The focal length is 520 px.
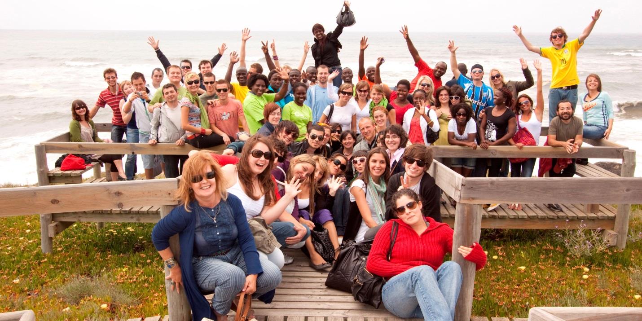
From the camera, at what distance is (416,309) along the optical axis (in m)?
4.21

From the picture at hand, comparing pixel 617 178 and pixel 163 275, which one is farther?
pixel 163 275

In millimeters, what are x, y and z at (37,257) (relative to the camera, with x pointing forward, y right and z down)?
(7227, -3939, 1354)

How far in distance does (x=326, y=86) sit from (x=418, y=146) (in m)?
3.61

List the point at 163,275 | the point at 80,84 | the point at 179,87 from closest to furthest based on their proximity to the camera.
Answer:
the point at 163,275 < the point at 179,87 < the point at 80,84

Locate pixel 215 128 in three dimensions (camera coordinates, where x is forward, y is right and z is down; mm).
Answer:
(7070, -1431, -439)

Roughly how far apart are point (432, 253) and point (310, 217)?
162 cm

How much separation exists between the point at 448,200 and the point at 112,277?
4502mm

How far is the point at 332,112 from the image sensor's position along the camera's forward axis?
7621mm

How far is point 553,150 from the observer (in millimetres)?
6660

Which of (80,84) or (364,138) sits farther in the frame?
(80,84)

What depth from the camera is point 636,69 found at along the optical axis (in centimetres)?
4878

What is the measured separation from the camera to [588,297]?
18.5ft

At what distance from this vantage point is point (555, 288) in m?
5.81

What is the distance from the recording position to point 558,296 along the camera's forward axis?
5578 millimetres

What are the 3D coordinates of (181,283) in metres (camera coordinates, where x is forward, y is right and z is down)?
(4.01, -1.07, 0.95)

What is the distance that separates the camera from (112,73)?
27.7 ft

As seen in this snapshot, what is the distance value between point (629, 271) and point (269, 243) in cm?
467

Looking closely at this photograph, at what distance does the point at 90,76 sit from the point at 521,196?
151ft

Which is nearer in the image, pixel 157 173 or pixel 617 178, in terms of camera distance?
pixel 617 178

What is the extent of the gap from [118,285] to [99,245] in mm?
1950

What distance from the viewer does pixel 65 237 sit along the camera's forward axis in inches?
317

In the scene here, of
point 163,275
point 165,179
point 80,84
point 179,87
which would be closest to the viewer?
point 165,179
